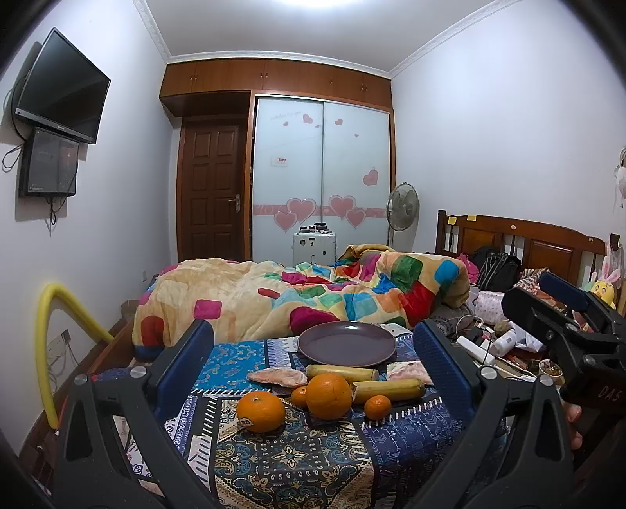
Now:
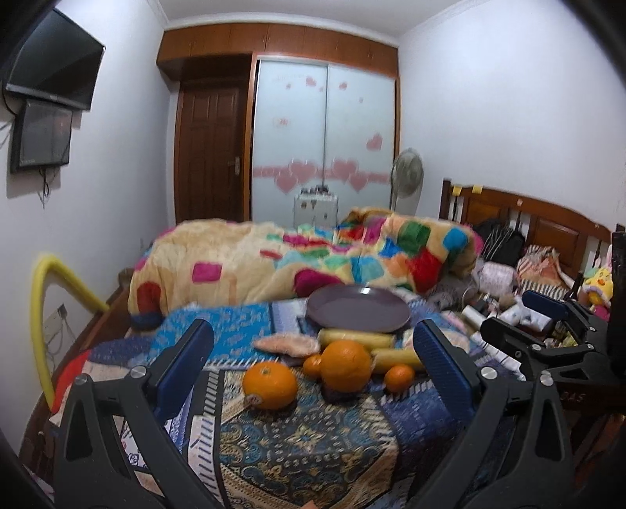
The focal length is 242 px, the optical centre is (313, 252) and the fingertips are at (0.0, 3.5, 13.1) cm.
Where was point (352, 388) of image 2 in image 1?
[332, 416]
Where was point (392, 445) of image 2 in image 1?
[369, 465]
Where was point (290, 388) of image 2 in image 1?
[277, 413]
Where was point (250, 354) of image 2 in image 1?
[245, 386]
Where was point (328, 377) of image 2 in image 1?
[312, 405]
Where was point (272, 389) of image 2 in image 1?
[262, 414]
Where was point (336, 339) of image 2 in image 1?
[321, 372]
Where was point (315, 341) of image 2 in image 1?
[303, 374]
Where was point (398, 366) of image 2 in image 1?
[377, 396]
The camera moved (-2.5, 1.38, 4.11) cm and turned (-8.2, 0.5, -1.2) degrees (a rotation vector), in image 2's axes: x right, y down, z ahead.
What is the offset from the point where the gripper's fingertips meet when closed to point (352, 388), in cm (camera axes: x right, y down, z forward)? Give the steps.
Same point in image 1: (332, 416)
Lens distortion: too large to triangulate
Depth by eye ≈ 23.8 cm
Right of the camera ≈ 4.3 cm
Down from the camera ≈ 15.4 cm
Offset = (right, down, depth) - fingertips = (4.3, 15.4, 23.8) - (0.0, 3.5, 13.1) = (4.3, 11.9, 10.7) cm
If I closed now, would that point be between the fingertips? no
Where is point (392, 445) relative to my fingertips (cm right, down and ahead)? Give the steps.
Same point in image 1: (369, 465)
Lens distortion: too large to triangulate
Depth by eye ≈ 17.6 cm
Right of the camera ≈ 8.0 cm
Down from the camera ≈ 19.6 cm
Offset = (right, down, depth) - fingertips = (8.0, 19.6, 17.6) - (0.0, 3.5, 13.1) = (8.0, 16.1, 4.5) cm
If I closed now, would that point be between the fingertips? no
